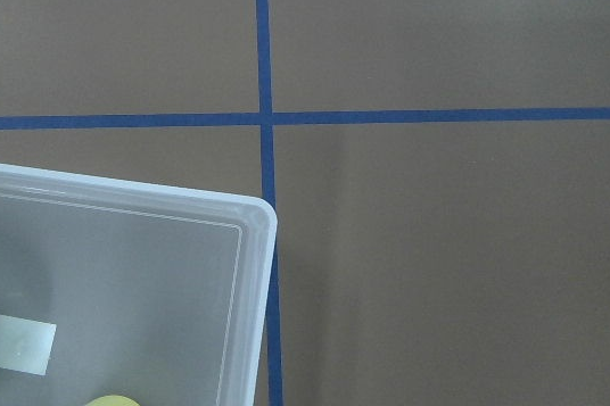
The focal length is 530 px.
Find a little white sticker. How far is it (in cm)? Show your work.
Location: (22, 340)
Endpoints: (16, 369), (25, 320)
Size in the image = sqrt((25 - 16)^2 + (369 - 320)^2) = 50 px
Actual size: about 3.4 cm
Distance from the camera = focal length * actual size / size in the image = 530 * 3.4 / 50 = 36.0 cm
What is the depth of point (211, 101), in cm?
41.5
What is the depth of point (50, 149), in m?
0.401
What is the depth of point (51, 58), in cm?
41.4
